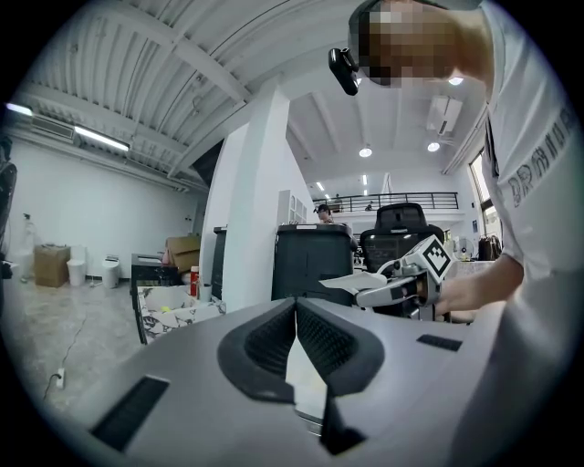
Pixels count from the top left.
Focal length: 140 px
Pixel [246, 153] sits 0.842 meters from the camera.
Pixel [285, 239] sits 0.938 meters from the camera.
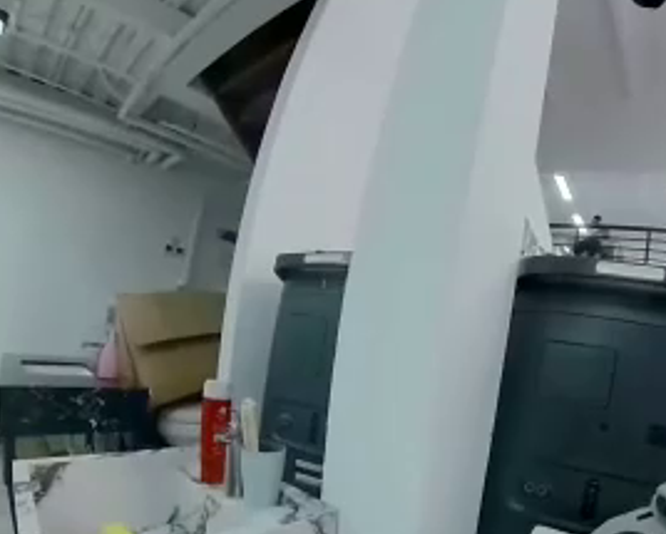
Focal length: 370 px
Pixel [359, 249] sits 0.664 meters from the camera.
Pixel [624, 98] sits 4.509 meters from the camera.
